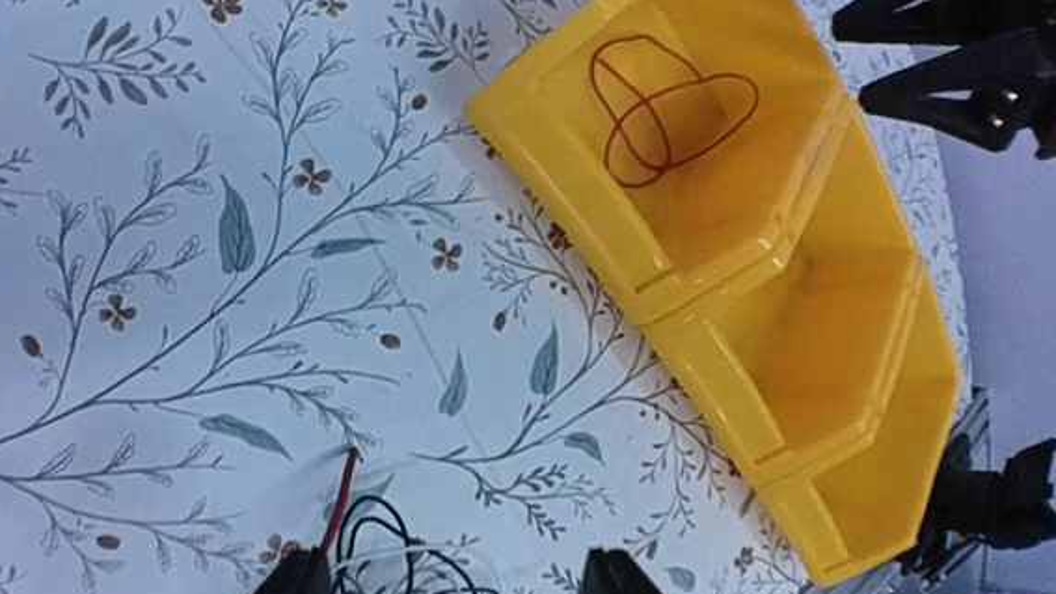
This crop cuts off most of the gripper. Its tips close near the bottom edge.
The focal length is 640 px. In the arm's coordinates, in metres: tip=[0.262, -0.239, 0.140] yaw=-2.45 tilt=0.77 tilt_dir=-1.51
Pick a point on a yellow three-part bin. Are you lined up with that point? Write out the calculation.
Yellow three-part bin: pixel (768, 269)
Where the gripper would land if lowered straight down: (267, 452)
Error right in the picture ≈ 0.179 m
Error up in the picture ≈ 0.067 m
Picture right, in the arm's axes = (cos(yaw), sin(yaw)) = (cos(-2.45), sin(-2.45)) = (-0.770, -0.638)
Picture up, in the arm's axes = (-sin(yaw), cos(yaw)) = (0.638, -0.770)
Move = error right × picture right + error up × picture up = 0.179 × (-0.770, -0.638) + 0.067 × (0.638, -0.770) = (-0.095, -0.166) m
New position = tip + move = (0.262, -0.239) + (-0.095, -0.166) = (0.167, -0.405) m
Distance to move = √((-0.095)² + (-0.166)²) = 0.191 m
Lined up (within 0.02 m)? 0.191 ≥ 0.02, so no
